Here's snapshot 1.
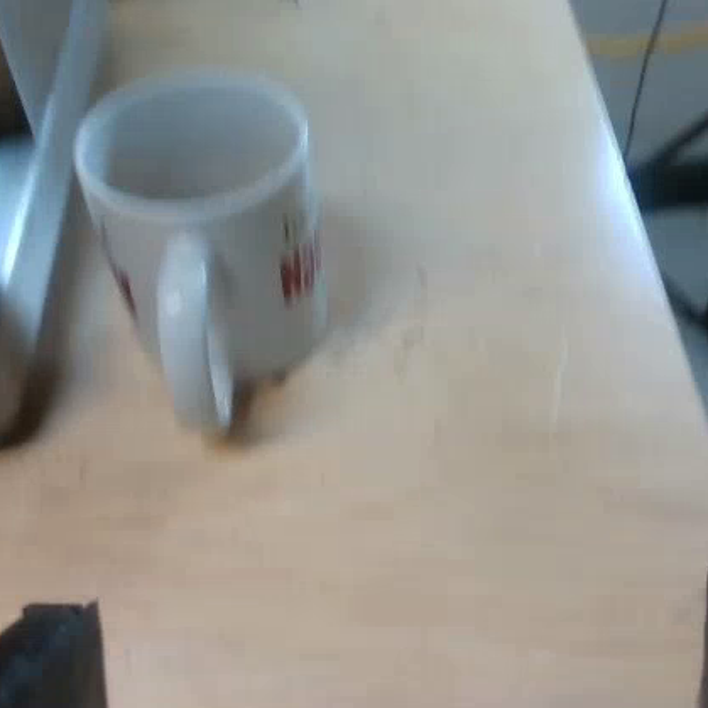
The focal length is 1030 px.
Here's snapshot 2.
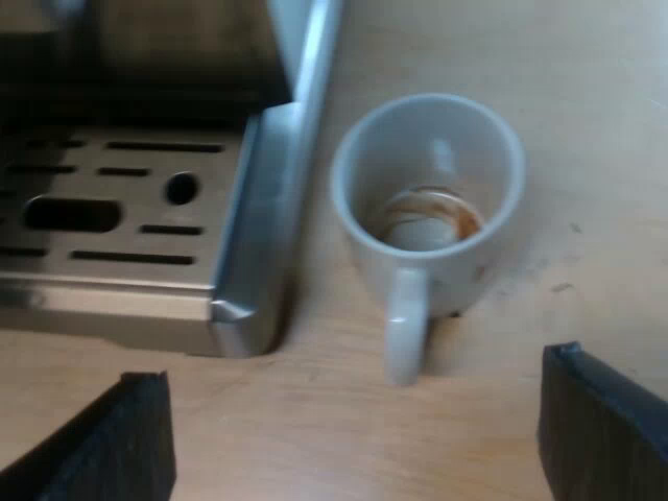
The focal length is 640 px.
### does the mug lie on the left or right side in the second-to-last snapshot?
Left

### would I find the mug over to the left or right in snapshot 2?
Right

